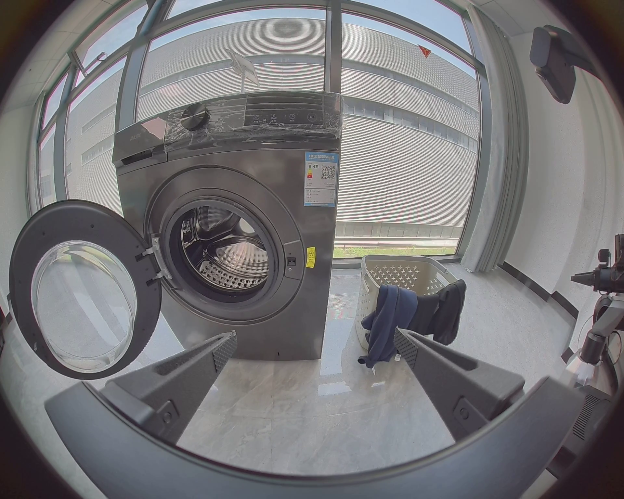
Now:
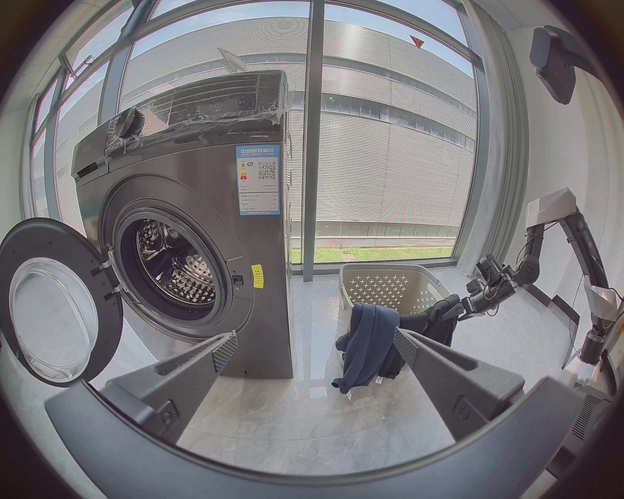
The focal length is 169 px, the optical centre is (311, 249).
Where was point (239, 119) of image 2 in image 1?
[310, 130]
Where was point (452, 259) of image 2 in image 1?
[456, 256]
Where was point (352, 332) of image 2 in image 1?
[378, 310]
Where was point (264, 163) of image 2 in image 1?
[326, 166]
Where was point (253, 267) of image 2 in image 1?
[309, 249]
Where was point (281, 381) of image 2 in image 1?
[309, 362]
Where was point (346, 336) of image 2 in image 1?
[372, 314]
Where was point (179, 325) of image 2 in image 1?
[221, 308]
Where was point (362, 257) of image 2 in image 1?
[372, 253]
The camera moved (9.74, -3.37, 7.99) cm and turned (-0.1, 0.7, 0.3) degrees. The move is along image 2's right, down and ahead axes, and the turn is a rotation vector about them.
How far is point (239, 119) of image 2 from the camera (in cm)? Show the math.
Same point in image 1: (310, 130)
Lens distortion: too large to triangulate
Depth by eye ≈ 19.5 cm
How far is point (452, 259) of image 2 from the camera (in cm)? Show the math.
Same point in image 1: (456, 256)
Lens distortion: too large to triangulate
Depth by eye ≈ 137.4 cm
